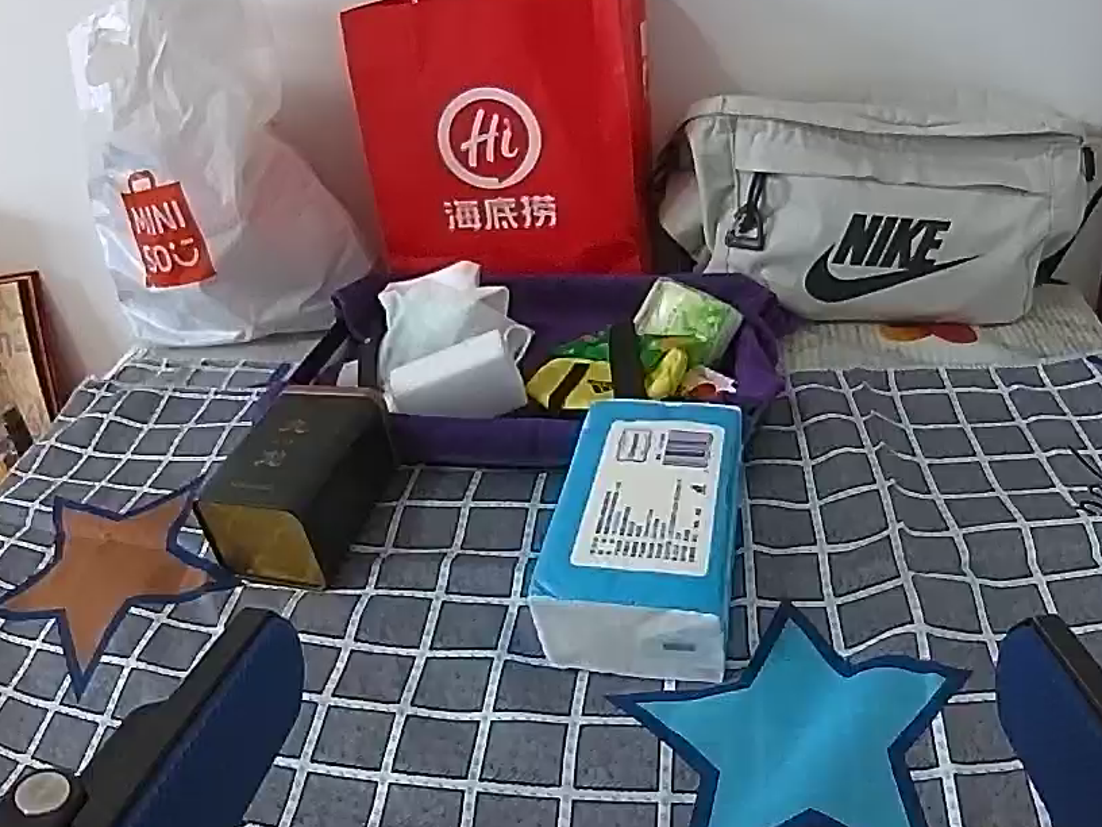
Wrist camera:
Rejecting the object shown higher in the frame, which of the blue star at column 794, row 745 or the tissue pack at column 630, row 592 would be chosen?
A. the tissue pack B. the blue star
Answer: B
If the camera image is displayed rotated a half-turn, which side, left or right, would the grey Nike pouch be on relative to the tissue pack?
A. right B. left
Answer: B
Lit by the same flash from equal distance, which of the tissue pack or the grey Nike pouch would block more of the light?
A. the tissue pack B. the grey Nike pouch
Answer: B
If your eyes travel down the frame, which of the blue star or the grey Nike pouch is the final one they meet?
A. the blue star B. the grey Nike pouch
Answer: A
Dragging a cursor across the photo from the left edge to the right edge, which would it pass first, the tissue pack or the grey Nike pouch?
A. the tissue pack B. the grey Nike pouch
Answer: A
Suppose you list the objects from nearest to farthest relative to the camera. Is the grey Nike pouch listed earlier than the tissue pack?
A. yes B. no
Answer: B
